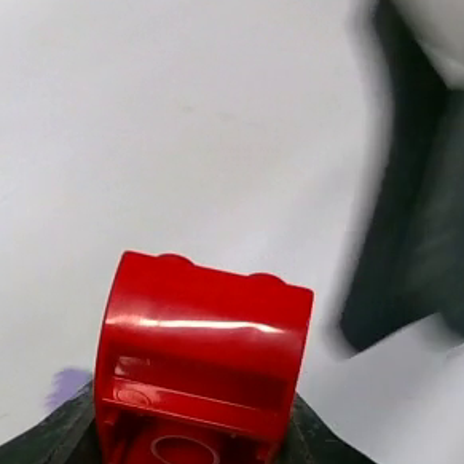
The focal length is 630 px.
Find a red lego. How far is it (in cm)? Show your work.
Pixel: (201, 343)
Edge pixels: (98, 360), (291, 401)
Span in the image = √((291 − 98)² + (401 − 360)²) = 197 px
True span ≈ 3.2 cm
Distance = focal length × true span ÷ span in the image = 630 × 3.2 ÷ 197 = 10.2 cm
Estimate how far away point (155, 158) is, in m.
0.554
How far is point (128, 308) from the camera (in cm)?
9.9
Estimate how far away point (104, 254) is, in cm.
50.3
